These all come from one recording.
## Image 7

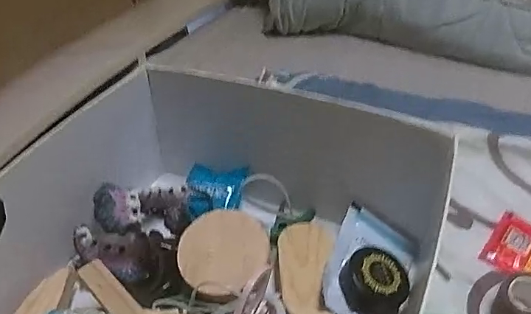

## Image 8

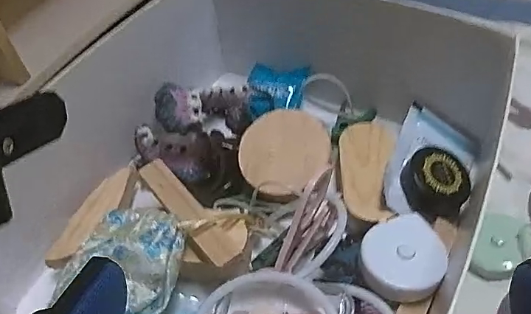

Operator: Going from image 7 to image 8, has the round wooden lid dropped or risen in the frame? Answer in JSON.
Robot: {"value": "risen"}
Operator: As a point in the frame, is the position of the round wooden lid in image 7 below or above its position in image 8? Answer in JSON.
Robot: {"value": "below"}
